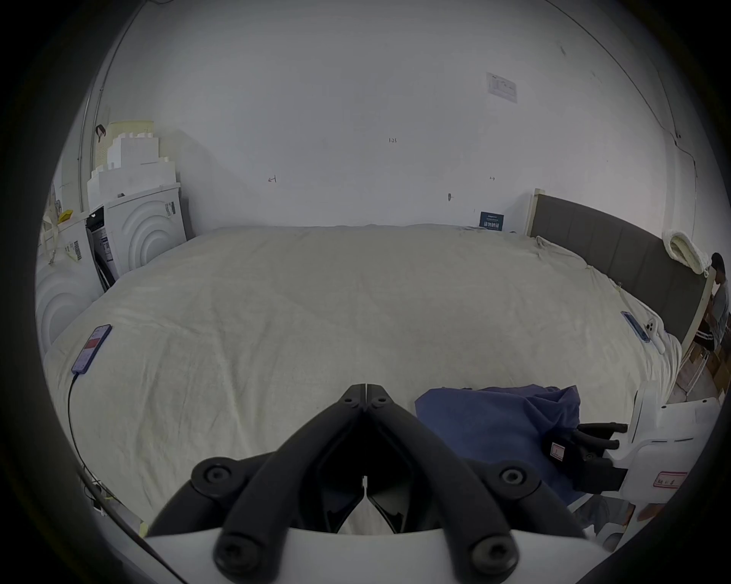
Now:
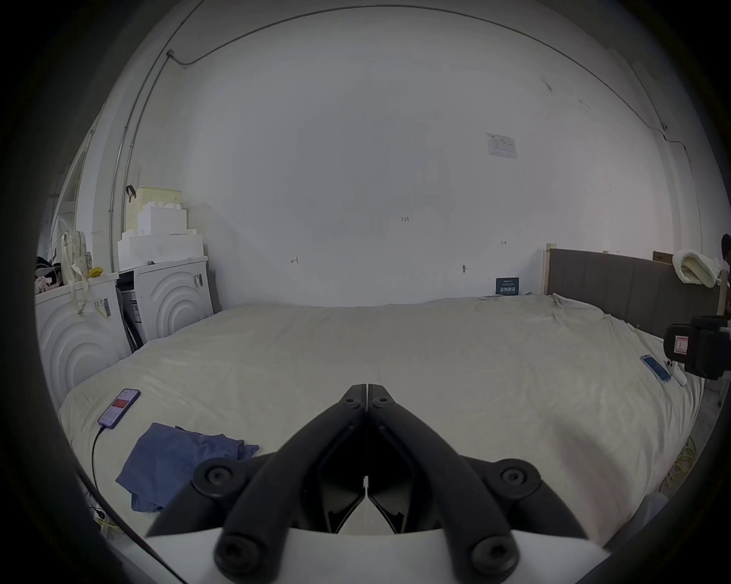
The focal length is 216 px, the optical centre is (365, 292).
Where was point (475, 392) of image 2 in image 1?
[464, 303]
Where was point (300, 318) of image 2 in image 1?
[277, 235]
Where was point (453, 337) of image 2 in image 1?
[438, 254]
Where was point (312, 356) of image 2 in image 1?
[291, 265]
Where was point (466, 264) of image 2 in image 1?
[452, 193]
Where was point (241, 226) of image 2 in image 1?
[216, 148]
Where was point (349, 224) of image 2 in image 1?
[332, 141]
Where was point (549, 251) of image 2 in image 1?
[537, 196]
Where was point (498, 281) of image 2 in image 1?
[483, 214]
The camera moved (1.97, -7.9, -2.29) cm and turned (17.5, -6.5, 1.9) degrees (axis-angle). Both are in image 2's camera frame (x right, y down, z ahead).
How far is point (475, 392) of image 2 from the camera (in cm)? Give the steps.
Same point in image 1: (464, 303)
Lens distortion: too large to triangulate
Depth ~ 40.0 cm
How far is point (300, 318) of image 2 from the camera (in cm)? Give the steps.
Same point in image 1: (277, 235)
Lens distortion: too large to triangulate
Depth ~ 96.8 cm
